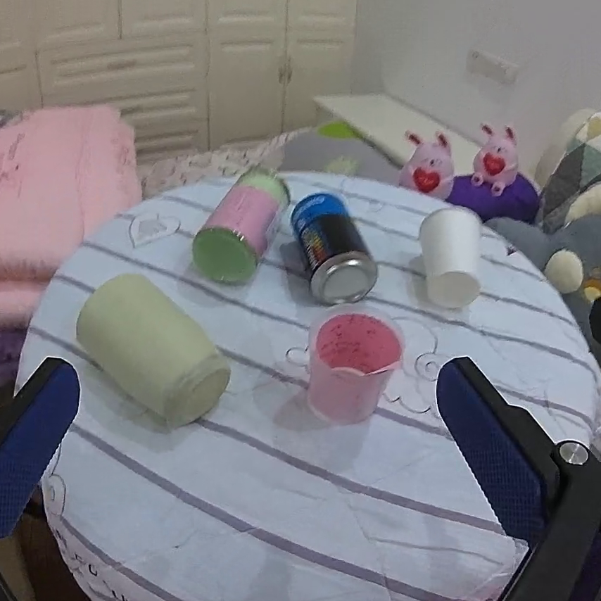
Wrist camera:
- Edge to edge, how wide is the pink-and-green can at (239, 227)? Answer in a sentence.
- To grasp the pink-and-green can at (239, 227), the gripper must open about 2.4 inches.
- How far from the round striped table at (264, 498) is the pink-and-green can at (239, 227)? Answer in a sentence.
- The estimated distance from the round striped table to the pink-and-green can at (239, 227) is 9.5 inches.
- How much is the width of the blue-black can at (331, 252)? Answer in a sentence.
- In reality, the blue-black can at (331, 252) is 2.3 inches wide.
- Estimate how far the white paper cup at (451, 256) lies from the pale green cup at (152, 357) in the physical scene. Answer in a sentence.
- The real-world distance between the pale green cup at (152, 357) and the white paper cup at (451, 256) is approximately 11.2 inches.
